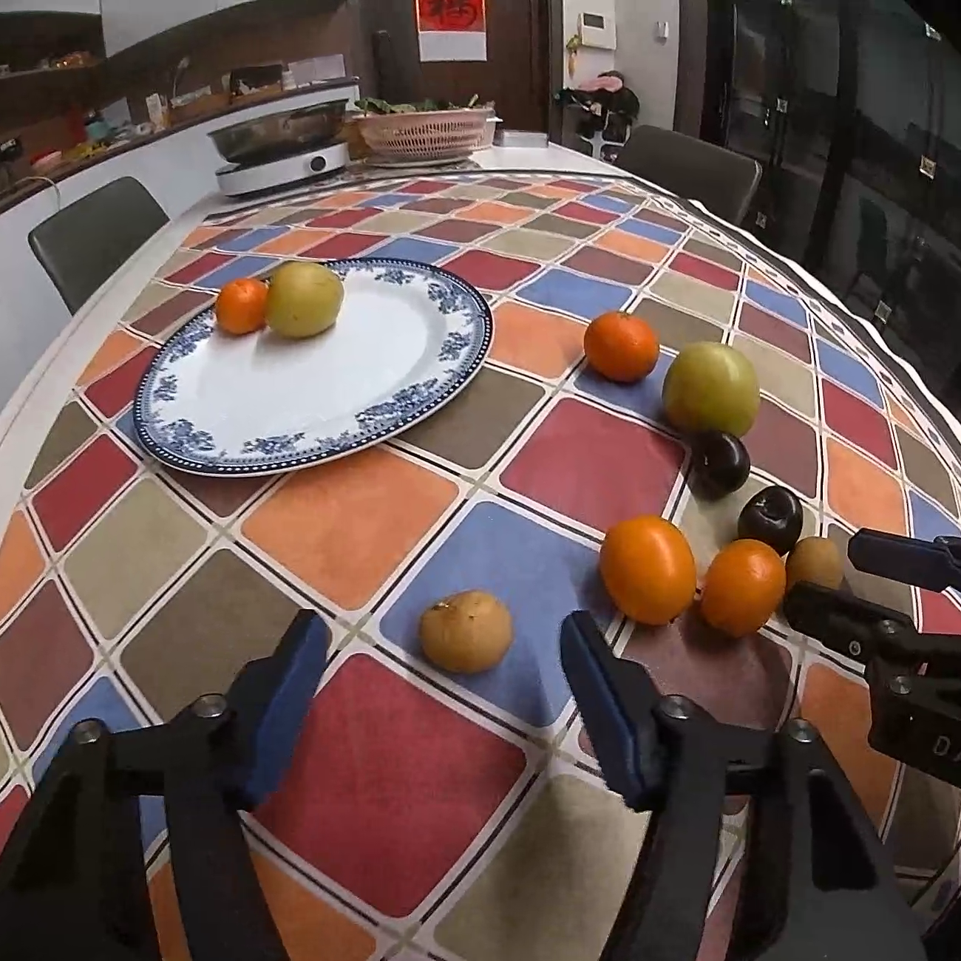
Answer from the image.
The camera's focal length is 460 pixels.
If the larger yellow-green fruit at (708, 392) were pushed straight away from the brown fruit at (466, 632), which way would it move from the camera's view, right or left? Right.
Is the small orange at (647, 559) neither left of the centre nor in the exact middle of the photo? Yes.
If the brown fruit at (466, 632) slid steadily rightward across the picture while the larger yellow-green fruit at (708, 392) stayed put, would their side-to-side gap shrink at first? Yes.
